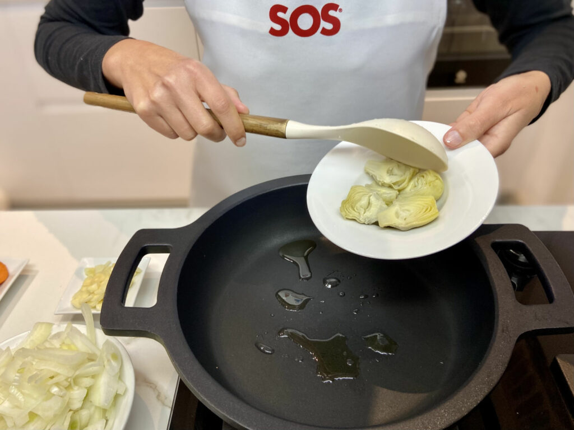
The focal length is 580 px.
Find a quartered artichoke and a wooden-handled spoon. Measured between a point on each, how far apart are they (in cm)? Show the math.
Quartered artichoke: at (409, 212), depth ≈ 53.4 cm
Wooden-handled spoon: at (362, 132), depth ≈ 55.3 cm
Gap across the image ≈ 8.6 cm
Depth gap = 55.3 − 53.4 = 1.9 cm
Distance = √(gap across the image² + depth gap²) = √(8.6² + 1.9²) = 8.8 cm
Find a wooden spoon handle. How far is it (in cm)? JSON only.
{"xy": [247, 120], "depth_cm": 56.5}
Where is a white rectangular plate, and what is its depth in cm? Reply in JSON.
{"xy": [81, 276], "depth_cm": 63.6}
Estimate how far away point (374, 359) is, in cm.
51.5
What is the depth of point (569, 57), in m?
0.672
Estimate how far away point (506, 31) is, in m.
0.751
